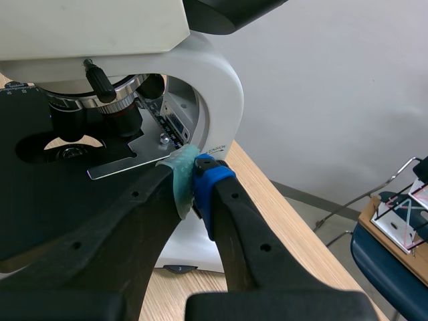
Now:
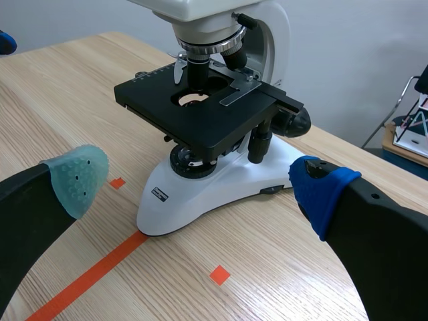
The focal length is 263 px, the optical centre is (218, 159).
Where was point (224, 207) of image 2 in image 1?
hidden
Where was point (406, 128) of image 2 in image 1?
[391, 207]
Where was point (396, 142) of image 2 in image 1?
[374, 220]
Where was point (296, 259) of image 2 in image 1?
out of view
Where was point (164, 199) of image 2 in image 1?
hidden
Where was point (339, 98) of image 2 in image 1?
[335, 151]
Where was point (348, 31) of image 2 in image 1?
[365, 87]
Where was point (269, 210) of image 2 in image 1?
[167, 292]
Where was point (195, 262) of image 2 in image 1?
out of view
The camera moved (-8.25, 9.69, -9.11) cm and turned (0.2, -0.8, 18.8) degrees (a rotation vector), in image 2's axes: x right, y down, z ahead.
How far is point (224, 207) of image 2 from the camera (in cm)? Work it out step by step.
Match in image 1: hidden, so can't triangulate
Depth ≈ 40.9 cm
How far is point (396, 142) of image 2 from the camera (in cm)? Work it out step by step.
Match in image 1: (374, 220)
Lens distortion: small
With the camera's turn undone = (374, 220) rotated by (-0.2, 0.8, -18.8) degrees = (391, 167)
Parallax in y = 167 − 142 = 25 px
Pixels from centre = 167 − 159 = 8 px
Depth = (focal length × move down − pixels from centre × move ahead) / parallax = (263 × 9.69 − 8 × (-9.11)) / 25 = (2548.47 − (-72.88)) / 25 = 2621.35 / 25 = 104.9 cm
